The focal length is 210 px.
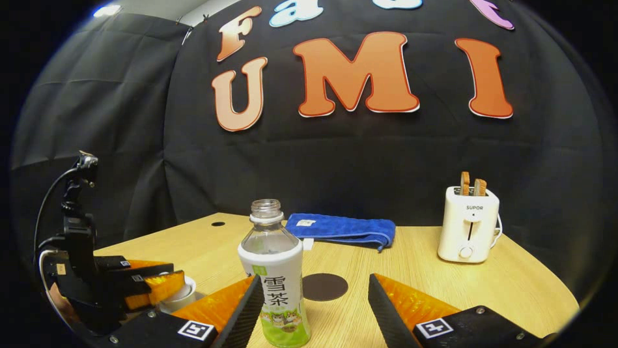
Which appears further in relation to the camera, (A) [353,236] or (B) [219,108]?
(B) [219,108]

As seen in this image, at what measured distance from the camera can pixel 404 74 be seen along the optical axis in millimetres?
455

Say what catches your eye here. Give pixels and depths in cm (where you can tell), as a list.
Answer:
- bottle [275, 274]: 15.4 cm
- white teacup [181, 296]
- white toaster [469, 231]: 30.3 cm
- dark round coaster [324, 287]: 32.6 cm

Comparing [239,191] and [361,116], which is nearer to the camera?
[361,116]

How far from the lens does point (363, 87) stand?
50.2 centimetres

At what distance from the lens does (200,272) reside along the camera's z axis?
14.56 inches

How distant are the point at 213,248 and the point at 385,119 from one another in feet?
1.986

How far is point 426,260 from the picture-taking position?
0.366 meters

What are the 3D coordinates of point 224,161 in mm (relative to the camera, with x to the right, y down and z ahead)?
(-316, -55, 740)

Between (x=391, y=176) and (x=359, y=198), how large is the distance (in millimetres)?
115

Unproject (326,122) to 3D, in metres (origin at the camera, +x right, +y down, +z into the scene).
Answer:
(0.049, -0.165, 0.575)

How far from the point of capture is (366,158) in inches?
21.58

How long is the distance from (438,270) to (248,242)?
0.378m

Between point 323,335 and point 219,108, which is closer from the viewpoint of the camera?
point 323,335

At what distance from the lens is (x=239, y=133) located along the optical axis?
2.290 feet

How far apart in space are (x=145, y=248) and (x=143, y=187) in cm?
41.2

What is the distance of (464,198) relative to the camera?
0.318 m

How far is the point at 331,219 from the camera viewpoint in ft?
1.994
